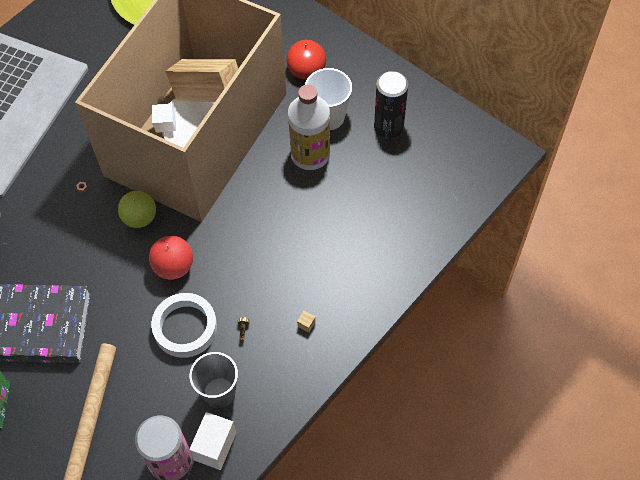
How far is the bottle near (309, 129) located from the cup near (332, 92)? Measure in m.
Between the bottle near (309, 129) and the cup near (332, 92), the distance is 0.17 meters.
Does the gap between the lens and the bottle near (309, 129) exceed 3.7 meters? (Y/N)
N
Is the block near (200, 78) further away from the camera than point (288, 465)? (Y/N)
N
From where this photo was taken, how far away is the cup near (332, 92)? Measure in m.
Seen from the camera, the cup near (332, 92) lies at a depth of 1.80 meters.
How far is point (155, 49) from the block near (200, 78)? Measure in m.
The block near (200, 78) lies at a distance from point (155, 49) of about 0.09 meters.
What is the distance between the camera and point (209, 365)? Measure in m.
The distance between the lens and point (209, 365) is 1.54 meters.
